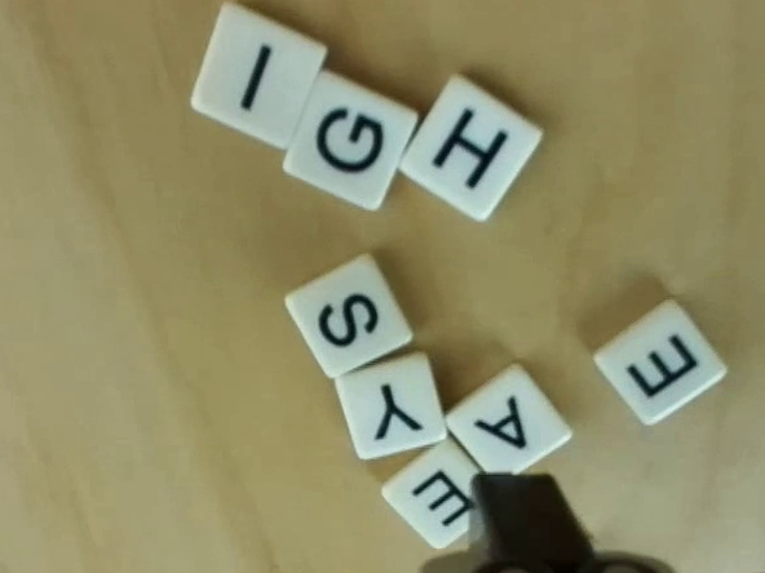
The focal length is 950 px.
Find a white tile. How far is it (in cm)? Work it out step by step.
Pixel: (260, 67)
Opposite edges: (233, 127), (277, 24)
Span in the image = √((277 − 233)² + (127 − 24)²) = 112 px
Actual span ≈ 1.9 cm
Depth = focal length × actual span ÷ span in the image = 950 × 1.9 ÷ 112 = 16.1 cm
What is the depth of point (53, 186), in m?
0.18
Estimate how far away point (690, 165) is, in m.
0.17
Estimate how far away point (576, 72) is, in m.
0.17
